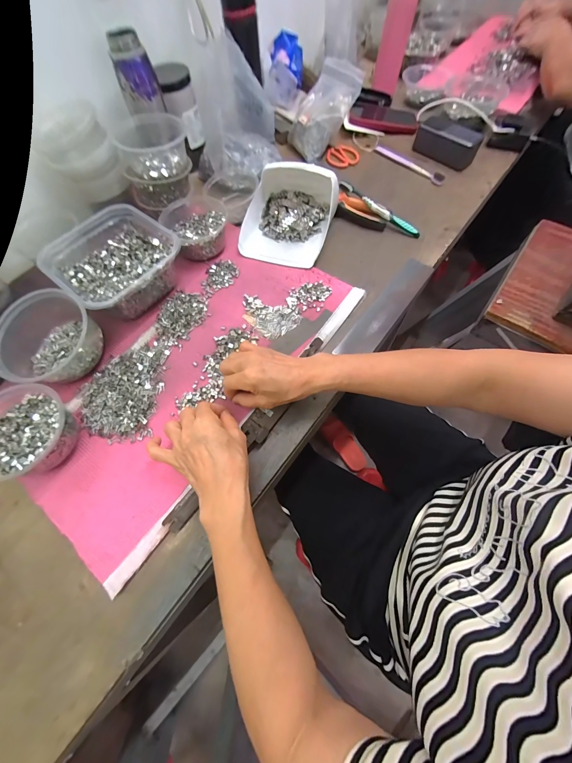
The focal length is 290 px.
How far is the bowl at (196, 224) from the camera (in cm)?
52.1
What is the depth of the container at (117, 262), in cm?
46.6
